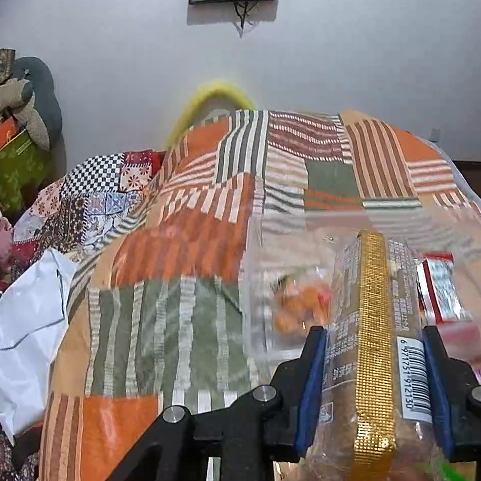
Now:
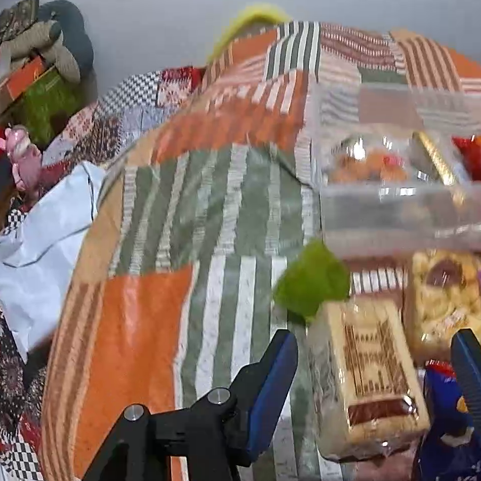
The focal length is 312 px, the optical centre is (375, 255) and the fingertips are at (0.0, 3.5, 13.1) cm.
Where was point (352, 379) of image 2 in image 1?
out of view
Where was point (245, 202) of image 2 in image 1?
[196, 337]
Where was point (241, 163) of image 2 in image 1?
[190, 295]
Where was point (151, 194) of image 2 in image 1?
[114, 319]
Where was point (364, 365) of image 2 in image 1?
out of view
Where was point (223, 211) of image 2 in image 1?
[178, 345]
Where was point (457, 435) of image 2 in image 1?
out of view
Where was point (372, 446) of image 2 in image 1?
out of view
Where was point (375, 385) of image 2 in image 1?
out of view
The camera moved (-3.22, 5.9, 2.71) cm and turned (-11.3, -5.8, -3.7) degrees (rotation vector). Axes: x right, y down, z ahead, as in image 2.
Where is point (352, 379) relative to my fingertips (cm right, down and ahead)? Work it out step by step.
Match in image 1: out of view, so can't triangulate
Depth by eye ≈ 12.4 cm
Right of the camera ≈ -1.0 cm
Down from the camera ≈ 5.2 cm
Offset = (right, down, depth) - fingertips = (-1.0, 5.2, 12.4) - (0.0, 3.5, 13.1) = (-1.0, 1.7, -0.7) cm
If I closed now, would that point be between the fingertips? maybe
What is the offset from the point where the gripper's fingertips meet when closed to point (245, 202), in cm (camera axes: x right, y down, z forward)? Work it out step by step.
Match in image 1: (196, 337)
Lens distortion: too large to triangulate
Depth by eye ≈ 24.8 cm
Right of the camera ≈ -11.2 cm
Down from the camera ≈ -4.5 cm
Offset = (right, down, depth) - fingertips = (-11.2, -4.5, 24.8) - (0.0, 3.5, 13.1) = (-11.2, -8.0, 11.7) cm
If I closed now, would that point be between the fingertips? no
